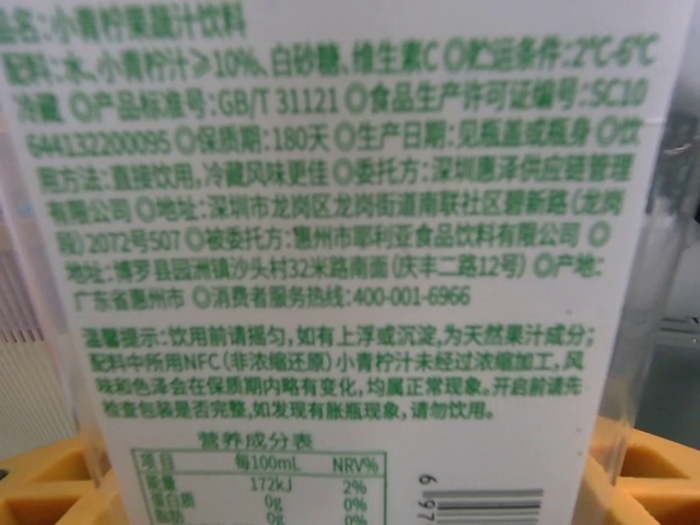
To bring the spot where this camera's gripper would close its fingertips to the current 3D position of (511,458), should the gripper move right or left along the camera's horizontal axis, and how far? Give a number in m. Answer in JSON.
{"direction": "right", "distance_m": 0.017}

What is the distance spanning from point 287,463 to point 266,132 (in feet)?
0.122

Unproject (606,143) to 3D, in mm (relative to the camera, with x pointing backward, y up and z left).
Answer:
(-38, 11, -23)

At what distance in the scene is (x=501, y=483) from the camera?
49mm

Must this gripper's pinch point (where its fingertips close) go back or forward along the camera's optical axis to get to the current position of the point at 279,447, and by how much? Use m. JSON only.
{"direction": "back", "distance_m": 0.044}

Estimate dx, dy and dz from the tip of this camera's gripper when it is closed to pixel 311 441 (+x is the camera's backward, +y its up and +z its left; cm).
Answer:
(4.4, 1.4, 0.6)

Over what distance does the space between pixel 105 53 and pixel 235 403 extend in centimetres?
3.7

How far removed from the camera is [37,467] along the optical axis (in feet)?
0.213

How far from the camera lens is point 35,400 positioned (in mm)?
357

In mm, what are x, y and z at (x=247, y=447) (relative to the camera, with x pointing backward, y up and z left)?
(-50, -22, 11)

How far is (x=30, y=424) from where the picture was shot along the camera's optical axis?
0.376 m

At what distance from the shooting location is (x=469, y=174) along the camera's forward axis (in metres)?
0.039

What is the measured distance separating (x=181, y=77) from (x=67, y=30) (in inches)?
0.41

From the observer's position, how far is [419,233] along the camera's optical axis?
41 millimetres

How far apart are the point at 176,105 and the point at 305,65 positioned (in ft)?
0.040

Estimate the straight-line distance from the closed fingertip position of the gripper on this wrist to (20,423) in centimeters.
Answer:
41.7

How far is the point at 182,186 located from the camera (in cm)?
4.1

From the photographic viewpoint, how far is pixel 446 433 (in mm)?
48

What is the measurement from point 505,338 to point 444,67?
27 mm

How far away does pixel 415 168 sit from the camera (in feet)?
0.128

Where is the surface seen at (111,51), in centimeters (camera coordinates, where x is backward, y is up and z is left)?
(-3.7, 1.8, 2.0)

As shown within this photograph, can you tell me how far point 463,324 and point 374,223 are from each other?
14mm
